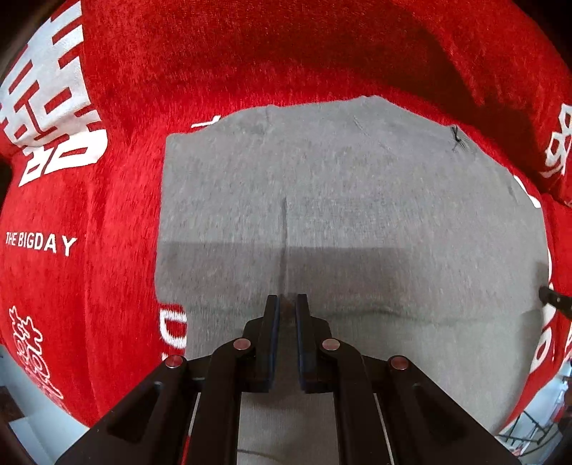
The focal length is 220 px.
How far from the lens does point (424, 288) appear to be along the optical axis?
5.68 inches

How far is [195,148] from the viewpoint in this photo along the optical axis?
0.18 metres

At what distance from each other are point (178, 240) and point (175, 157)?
0.268ft

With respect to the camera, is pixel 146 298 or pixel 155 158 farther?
pixel 155 158

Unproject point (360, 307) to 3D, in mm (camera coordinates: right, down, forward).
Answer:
(50, 44, 142)

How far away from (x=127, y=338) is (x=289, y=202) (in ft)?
0.62

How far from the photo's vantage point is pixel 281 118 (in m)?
0.19

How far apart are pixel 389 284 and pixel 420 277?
0.03 m

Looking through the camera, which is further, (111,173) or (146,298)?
(111,173)

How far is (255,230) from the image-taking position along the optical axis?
6.14 inches

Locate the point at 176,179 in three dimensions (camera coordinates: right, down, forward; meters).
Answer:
(-0.096, -0.056, 0.168)

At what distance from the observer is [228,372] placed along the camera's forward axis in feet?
0.21

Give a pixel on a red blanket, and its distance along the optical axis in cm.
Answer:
[250, 64], 17.5 cm

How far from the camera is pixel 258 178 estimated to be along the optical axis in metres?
0.17

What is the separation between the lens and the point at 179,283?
0.14 metres

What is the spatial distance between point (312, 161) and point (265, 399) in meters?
0.19

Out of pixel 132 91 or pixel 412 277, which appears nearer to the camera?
pixel 412 277

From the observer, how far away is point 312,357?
76 mm
